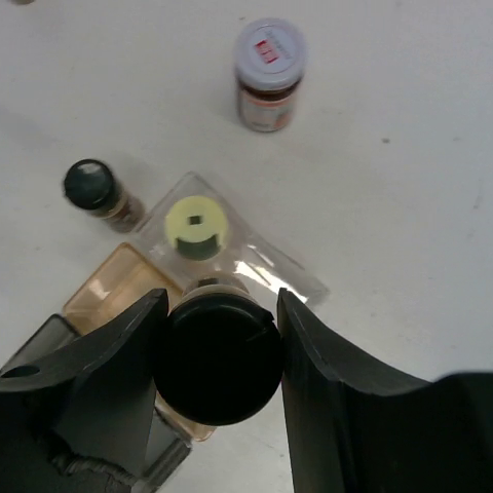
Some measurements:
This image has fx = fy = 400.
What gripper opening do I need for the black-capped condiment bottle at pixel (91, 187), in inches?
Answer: 1.3 inches
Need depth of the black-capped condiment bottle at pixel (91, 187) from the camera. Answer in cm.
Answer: 30.8 centimeters
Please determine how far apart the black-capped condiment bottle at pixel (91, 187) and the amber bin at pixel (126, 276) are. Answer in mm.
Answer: 120 millimeters
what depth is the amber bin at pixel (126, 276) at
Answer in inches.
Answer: 15.8 inches
